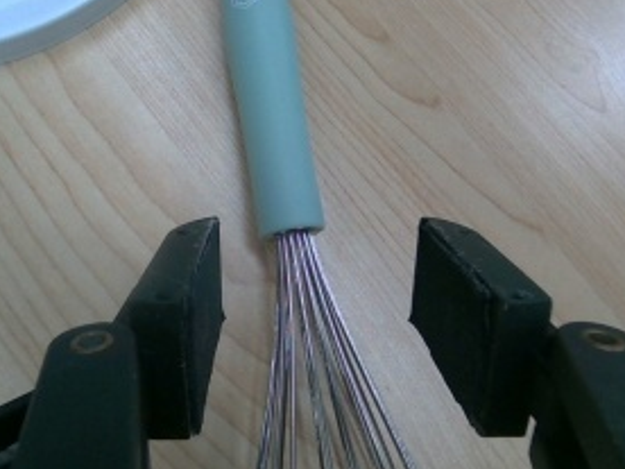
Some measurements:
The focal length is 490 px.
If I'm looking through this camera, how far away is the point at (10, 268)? I'd estimate 0.157 meters.
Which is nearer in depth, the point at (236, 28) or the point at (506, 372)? The nearer one is the point at (506, 372).
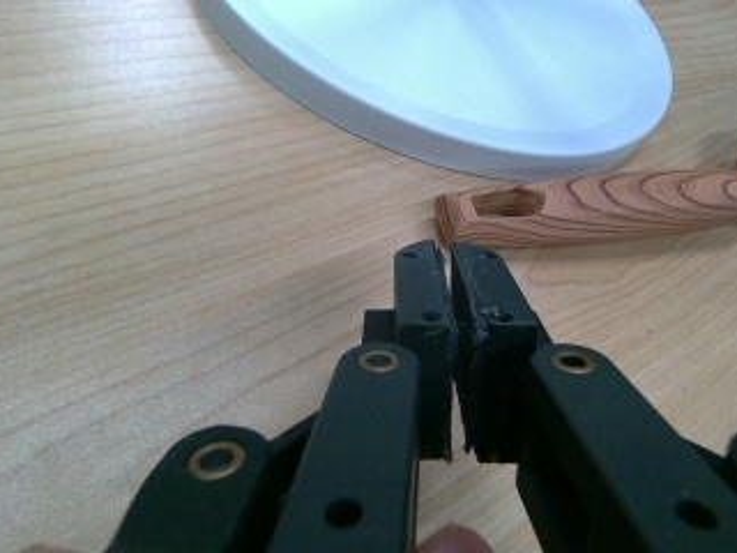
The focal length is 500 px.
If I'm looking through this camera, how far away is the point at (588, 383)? I'd estimate 0.066 meters.
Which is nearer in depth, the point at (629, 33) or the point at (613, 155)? The nearer one is the point at (613, 155).
